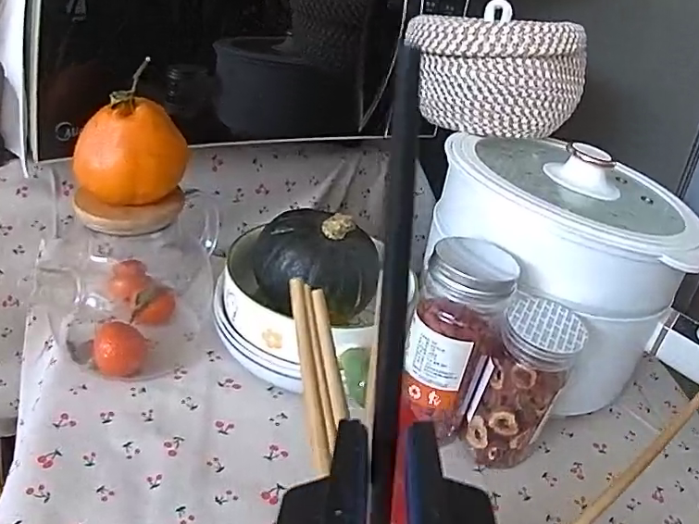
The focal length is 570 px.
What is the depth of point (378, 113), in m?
0.598
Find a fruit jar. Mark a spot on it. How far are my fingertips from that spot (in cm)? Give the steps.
Where the fingertips would meet: pixel (386, 444), depth ≈ 13.1 cm
Fruit jar: pixel (513, 396), depth ≈ 36.8 cm
Forward = object depth - fingertip depth = 36.8 - 13.1 = 23.7 cm
Right of the fingertips ≈ 8.3 cm
Down from the fingertips ≈ 3.2 cm
Total distance = √(forward² + right² + down²) = √(23.7² + 8.3² + 3.2²) = 25.3 cm
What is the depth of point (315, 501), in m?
0.093
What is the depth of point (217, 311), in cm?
42.6
